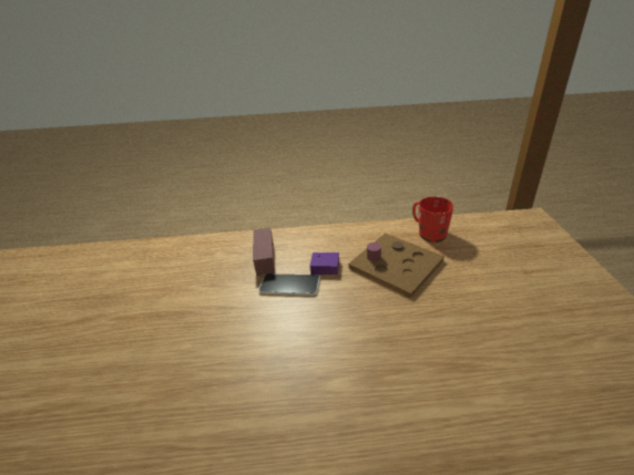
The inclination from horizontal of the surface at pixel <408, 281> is 0 degrees.
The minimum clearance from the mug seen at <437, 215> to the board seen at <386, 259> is 5 cm.
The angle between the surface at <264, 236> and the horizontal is 0 degrees.
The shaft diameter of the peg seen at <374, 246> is 4 cm.
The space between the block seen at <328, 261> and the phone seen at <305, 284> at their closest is 1 cm.
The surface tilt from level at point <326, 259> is 0 degrees.
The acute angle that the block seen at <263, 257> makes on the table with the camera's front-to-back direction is 4 degrees.
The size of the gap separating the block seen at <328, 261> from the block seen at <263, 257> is 9 cm.
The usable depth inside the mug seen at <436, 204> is 9 cm.
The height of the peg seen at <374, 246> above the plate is 4 cm.
